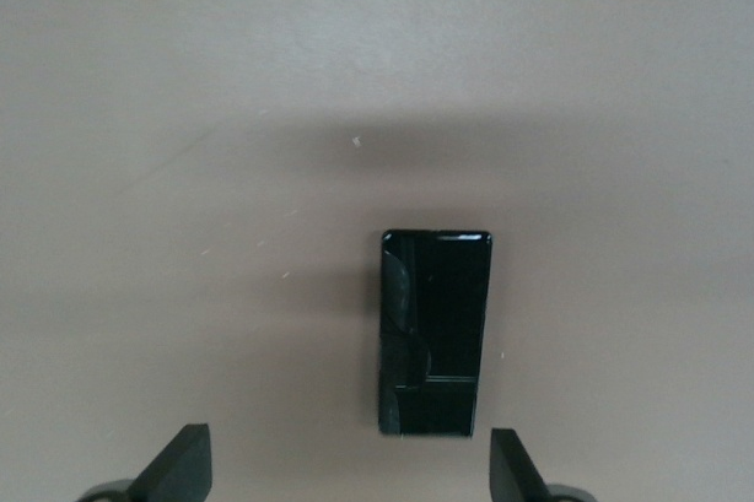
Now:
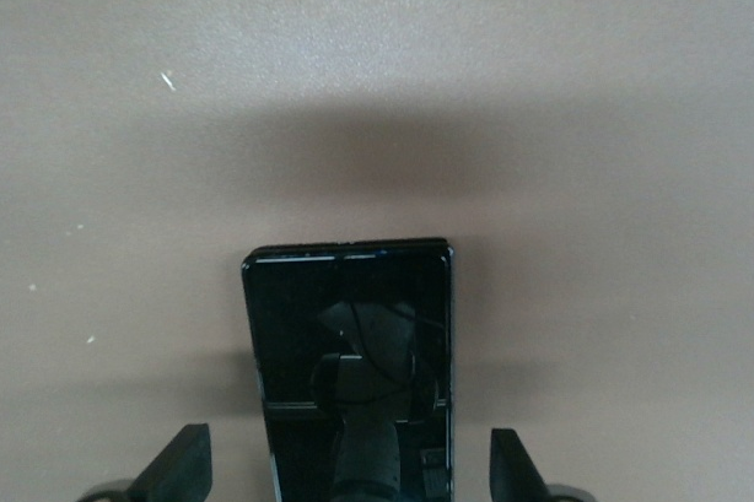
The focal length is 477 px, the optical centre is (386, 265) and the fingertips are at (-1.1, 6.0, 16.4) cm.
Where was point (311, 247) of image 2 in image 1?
[418, 230]
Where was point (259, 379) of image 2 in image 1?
[379, 309]
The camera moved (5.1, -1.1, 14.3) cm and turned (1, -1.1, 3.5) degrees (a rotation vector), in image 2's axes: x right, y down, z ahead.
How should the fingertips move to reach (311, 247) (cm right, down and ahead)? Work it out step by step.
In image 1: (418, 230)
Lens distortion: small
Without the rotation = (418, 230) rotated by (-1, 1.1, -3.5) degrees = (425, 236)
Parallax in x = 425 - 311 = 114 px
Pixels from centre = 425 - 386 = 39 px
Depth = (focal length * move right - pixels from centre * move ahead) / parallax = (477 * 5.1 - 39 * 14.3) / 114 = (2432.7 - 557.7) / 114 = 1875 / 114 = 16.4 cm
Right of the camera = (x - centre x) * depth / focal length = (311 - 386) * 16.4 / 477 = -2.6 cm
Down from the camera = (y - centre y) * depth / focal length = (247 - 265) * 16.4 / 477 = -0.6 cm
From the fingertips = (right, down, depth) - fingertips = (-2.6, -0.6, 16.4) - (-1.1, 6.0, 16.4) = (-1.5, -6.6, 0.0) cm
Is that point where the fingertips would close? no
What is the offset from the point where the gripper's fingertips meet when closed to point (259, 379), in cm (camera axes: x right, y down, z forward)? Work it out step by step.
In image 1: (379, 309)
Lens distortion: small
Without the rotation = (379, 309) rotated by (-1, 1.1, -3.5) degrees = (391, 317)
Parallax in x = 391 - 259 = 132 px
Pixels from centre = 391 - 386 = 5 px
Depth = (focal length * move right - pixels from centre * move ahead) / parallax = (477 * 5.1 - 5 * 14.3) / 132 = (2432.7 - 71.5) / 132 = 2361.2 / 132 = 17.9 cm
Right of the camera = (x - centre x) * depth / focal length = (259 - 386) * 17.9 / 477 = -4.8 cm
Down from the camera = (y - centre y) * depth / focal length = (379 - 265) * 17.9 / 477 = 4.3 cm
From the fingertips = (right, down, depth) - fingertips = (-4.8, 4.3, 17.9) - (-1.1, 6.0, 16.4) = (-3.7, -1.7, 1.5) cm
Is that point where the fingertips would close? no
